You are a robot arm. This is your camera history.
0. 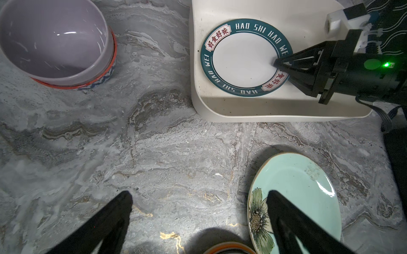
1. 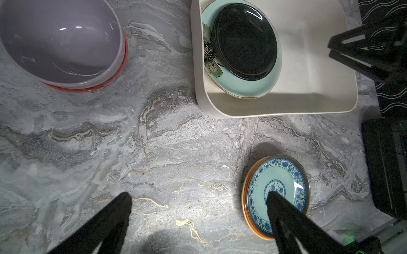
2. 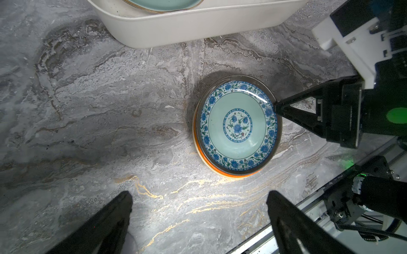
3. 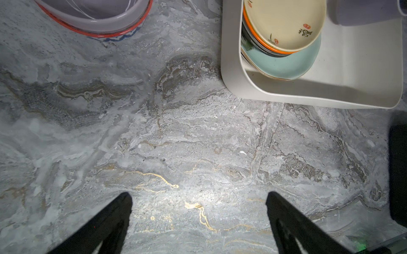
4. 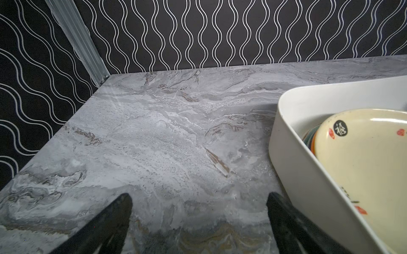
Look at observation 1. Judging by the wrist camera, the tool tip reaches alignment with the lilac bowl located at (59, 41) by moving up.
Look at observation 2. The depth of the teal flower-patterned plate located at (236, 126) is 24.9 cm.
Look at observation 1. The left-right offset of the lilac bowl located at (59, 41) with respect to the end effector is 19.1 cm left.
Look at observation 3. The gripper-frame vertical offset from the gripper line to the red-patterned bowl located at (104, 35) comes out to 9.4 cm up.
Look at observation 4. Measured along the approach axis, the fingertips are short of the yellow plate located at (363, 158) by 7.0 cm.
